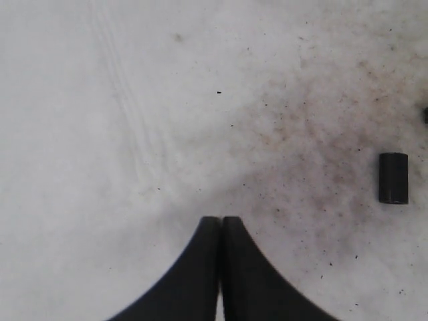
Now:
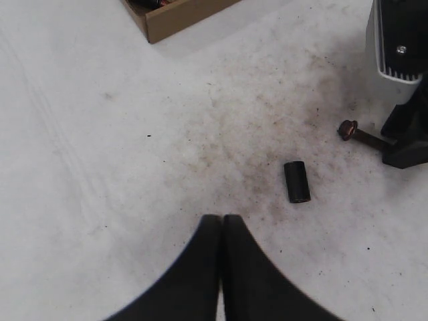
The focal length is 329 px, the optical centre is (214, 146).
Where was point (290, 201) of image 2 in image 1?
[379, 200]
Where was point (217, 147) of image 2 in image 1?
[298, 119]
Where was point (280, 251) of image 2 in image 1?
[355, 256]
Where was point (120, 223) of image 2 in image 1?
[174, 187]
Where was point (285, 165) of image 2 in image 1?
[381, 155]
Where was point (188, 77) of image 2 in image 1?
[276, 27]
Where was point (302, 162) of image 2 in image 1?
[405, 156]
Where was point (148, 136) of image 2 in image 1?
[218, 92]
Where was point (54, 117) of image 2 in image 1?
[116, 54]
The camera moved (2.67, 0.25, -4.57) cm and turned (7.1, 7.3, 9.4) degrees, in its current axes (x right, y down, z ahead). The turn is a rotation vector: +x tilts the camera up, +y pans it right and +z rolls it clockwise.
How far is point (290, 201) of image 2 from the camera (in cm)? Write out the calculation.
Match in image 1: (379, 200)
Lens distortion: small
Corrected for the turn = (379, 200) rotated by (-7.1, -7.3, -9.4) degrees = (342, 215)
Shift in x = 342 − 290 = 52 px
Pixels from centre = 342 − 214 = 128 px
Depth = (focal length × move right − pixels from centre × move ahead) / shift = (329 × 2.67 − 128 × (-4.57)) / 52 = (878.43 − (-584.96)) / 52 = 1463.39 / 52 = 28.1 cm
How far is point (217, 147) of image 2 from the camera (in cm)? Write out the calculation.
Match in image 1: (298, 119)
Lens distortion: small
Corrected for the turn = (298, 119) rotated by (-7.1, -7.3, -9.4) degrees = (252, 150)
Shift in x = 252 − 217 = 35 px
Pixels from centre = 252 − 214 = 38 px
Depth = (focal length × move right − pixels from centre × move ahead) / shift = (329 × 2.67 − 38 × (-4.57)) / 35 = (878.43 − (-173.66)) / 35 = 1052.09 / 35 = 30.1 cm
